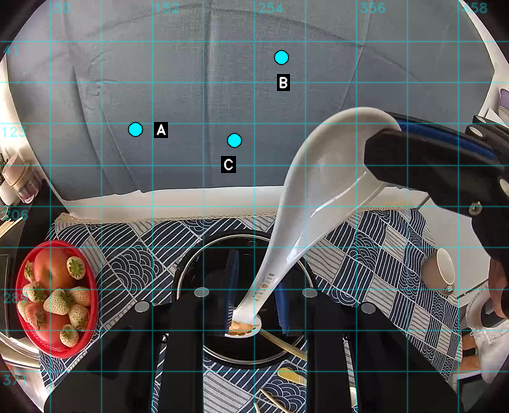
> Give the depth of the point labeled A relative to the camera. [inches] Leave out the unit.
9.2
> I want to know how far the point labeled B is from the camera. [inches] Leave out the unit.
7.5
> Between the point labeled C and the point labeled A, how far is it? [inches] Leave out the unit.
6.1
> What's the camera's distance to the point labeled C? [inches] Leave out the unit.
11.5
